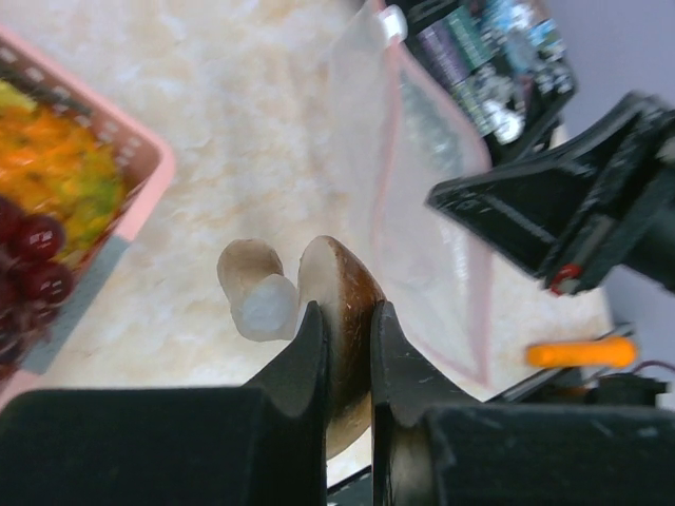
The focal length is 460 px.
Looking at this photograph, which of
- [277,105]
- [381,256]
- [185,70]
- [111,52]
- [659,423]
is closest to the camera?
[659,423]

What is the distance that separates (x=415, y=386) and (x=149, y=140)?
24.8 centimetres

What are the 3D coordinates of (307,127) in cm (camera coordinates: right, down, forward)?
(-2.9, -12.3, 44.7)

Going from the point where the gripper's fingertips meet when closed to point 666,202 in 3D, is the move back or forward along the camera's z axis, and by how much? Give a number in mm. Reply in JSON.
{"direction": "forward", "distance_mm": 42}

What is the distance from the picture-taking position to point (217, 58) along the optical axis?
0.403 meters

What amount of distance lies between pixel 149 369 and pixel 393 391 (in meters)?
0.296

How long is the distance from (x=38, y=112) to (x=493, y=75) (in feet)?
1.562

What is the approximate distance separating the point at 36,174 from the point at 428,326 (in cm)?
36.3

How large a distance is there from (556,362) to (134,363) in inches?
20.15

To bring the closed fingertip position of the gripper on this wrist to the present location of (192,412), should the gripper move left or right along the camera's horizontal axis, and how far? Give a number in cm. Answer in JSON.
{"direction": "left", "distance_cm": 1.6}

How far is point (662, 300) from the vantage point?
2.420ft

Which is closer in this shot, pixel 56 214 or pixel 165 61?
pixel 56 214

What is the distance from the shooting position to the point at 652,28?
0.696m

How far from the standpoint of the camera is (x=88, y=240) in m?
0.248

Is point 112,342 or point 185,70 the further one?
point 185,70

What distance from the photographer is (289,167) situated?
428 mm

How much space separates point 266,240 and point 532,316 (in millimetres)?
404

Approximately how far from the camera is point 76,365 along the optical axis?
0.305 meters

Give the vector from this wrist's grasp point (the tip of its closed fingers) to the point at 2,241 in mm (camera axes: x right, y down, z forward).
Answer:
(-142, -24, 39)

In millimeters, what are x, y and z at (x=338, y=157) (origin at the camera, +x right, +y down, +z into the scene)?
(1, -97, 463)

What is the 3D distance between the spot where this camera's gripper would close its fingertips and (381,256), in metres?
0.318

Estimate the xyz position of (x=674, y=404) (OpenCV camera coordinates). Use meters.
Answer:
(0.344, 0.155, 0.448)

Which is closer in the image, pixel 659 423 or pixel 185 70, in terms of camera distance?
pixel 659 423

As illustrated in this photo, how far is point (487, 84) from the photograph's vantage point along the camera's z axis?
532 millimetres

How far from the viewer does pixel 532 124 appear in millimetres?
600

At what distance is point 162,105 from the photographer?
36.8 cm

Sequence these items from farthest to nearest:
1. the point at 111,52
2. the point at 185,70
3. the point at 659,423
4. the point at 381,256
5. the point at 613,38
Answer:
1. the point at 613,38
2. the point at 381,256
3. the point at 185,70
4. the point at 111,52
5. the point at 659,423
